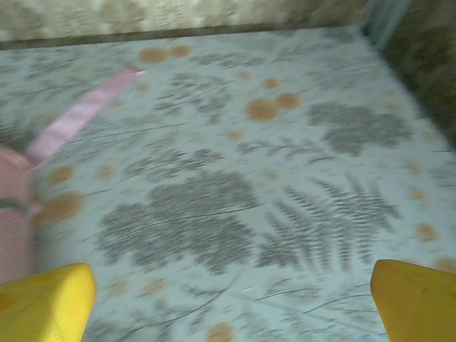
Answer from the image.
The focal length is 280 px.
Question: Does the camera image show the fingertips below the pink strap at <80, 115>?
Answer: yes

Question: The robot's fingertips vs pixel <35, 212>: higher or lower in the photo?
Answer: lower

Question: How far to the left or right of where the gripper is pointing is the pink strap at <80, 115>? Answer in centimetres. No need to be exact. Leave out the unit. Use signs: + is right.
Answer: -18

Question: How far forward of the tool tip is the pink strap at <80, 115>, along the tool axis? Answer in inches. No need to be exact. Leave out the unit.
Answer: 10

